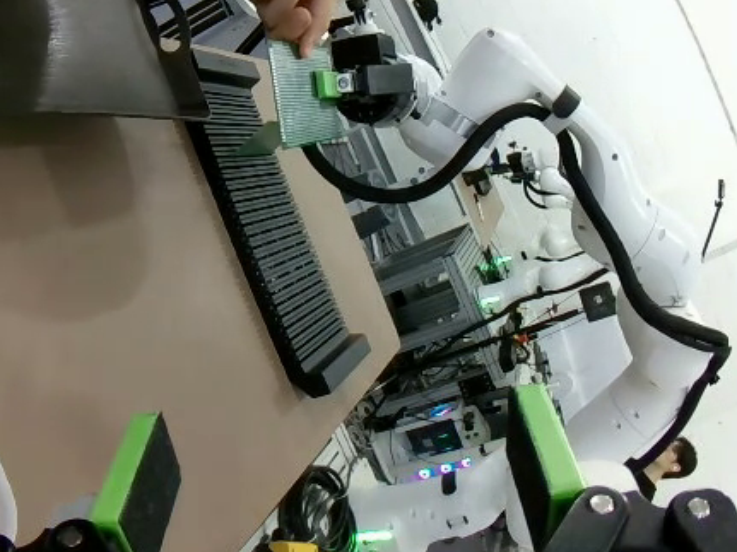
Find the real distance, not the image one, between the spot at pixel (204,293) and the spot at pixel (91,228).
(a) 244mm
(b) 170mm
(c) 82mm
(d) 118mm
b
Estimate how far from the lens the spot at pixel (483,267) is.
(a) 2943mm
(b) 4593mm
a
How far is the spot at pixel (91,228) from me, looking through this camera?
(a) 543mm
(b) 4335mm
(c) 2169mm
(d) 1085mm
a
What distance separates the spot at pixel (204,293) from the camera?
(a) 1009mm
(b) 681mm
b
